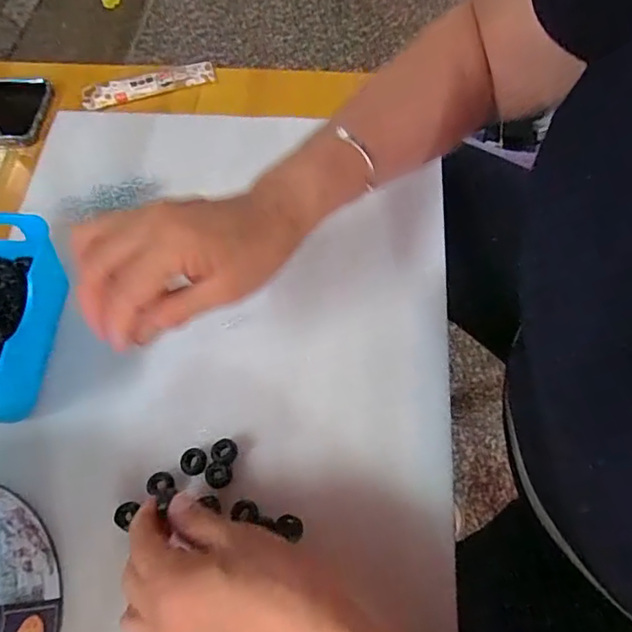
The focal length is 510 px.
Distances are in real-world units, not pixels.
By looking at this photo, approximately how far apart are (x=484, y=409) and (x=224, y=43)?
104.5 centimetres

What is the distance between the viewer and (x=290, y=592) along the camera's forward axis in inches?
9.97

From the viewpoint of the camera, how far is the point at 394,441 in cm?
37.0

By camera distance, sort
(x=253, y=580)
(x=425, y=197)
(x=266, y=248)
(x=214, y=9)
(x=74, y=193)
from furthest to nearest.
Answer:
1. (x=214, y=9)
2. (x=74, y=193)
3. (x=425, y=197)
4. (x=266, y=248)
5. (x=253, y=580)

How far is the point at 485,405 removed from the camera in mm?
884

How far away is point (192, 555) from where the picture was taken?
0.264 metres

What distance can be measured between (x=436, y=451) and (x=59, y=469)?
269 mm

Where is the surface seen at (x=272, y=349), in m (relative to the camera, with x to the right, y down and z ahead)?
(-0.032, 0.025, 0.387)

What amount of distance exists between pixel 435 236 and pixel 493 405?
0.566 m

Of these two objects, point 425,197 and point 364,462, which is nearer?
point 364,462

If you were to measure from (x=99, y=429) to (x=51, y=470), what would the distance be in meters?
0.042

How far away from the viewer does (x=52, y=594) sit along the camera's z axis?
31.5cm

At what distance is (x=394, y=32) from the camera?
1.267m

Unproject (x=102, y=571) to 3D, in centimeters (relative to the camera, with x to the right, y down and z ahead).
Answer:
(-13.9, 16.7, 33.5)

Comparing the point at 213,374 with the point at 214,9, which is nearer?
the point at 213,374

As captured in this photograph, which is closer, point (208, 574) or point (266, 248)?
point (208, 574)

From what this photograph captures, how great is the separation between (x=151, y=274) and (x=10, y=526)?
0.180 m

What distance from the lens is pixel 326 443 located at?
36.8 cm

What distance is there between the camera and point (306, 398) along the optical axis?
379 mm

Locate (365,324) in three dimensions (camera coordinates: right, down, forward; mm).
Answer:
(38, 7, 397)

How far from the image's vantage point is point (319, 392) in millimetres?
381

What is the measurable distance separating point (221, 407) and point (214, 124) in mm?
281

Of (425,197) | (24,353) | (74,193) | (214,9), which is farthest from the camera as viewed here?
(214,9)
